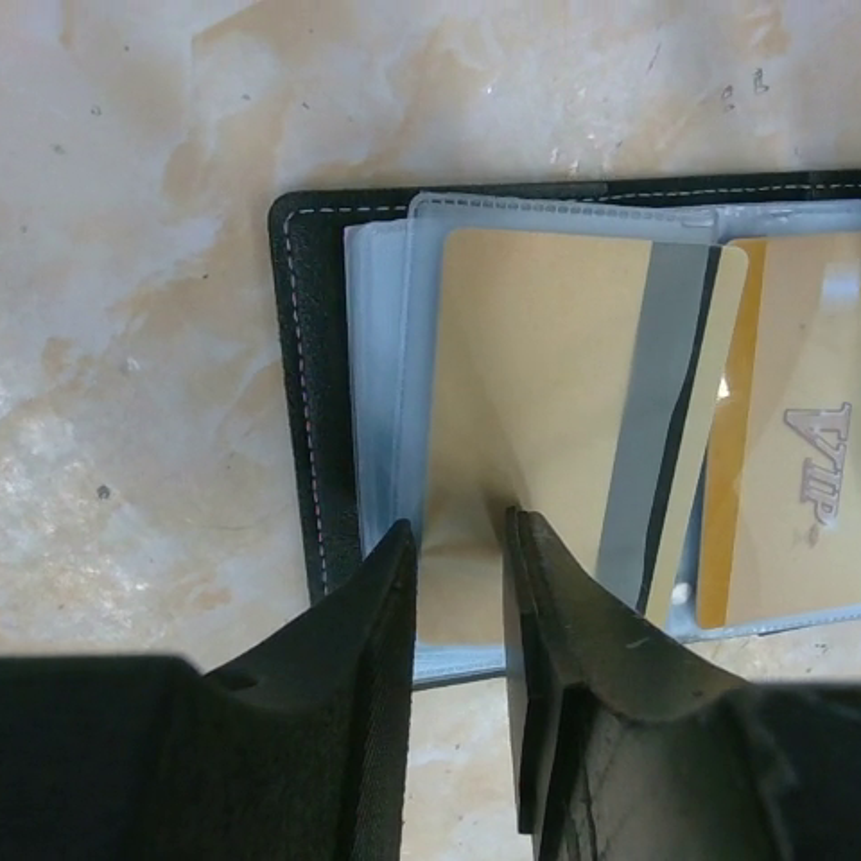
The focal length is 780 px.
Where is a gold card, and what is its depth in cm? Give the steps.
Position in the image: (824, 431)
Edge pixels: (804, 612), (852, 233)
Size in pixels = sqrt((852 - 804)^2 + (612 - 233)^2) = 382 px
True size ≈ 8.6 cm
Depth = focal length * true size / size in pixels = 780 * 8.6 / 382 = 17.6 cm
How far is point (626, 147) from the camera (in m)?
0.142
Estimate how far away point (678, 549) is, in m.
0.162
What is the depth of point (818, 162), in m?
0.151
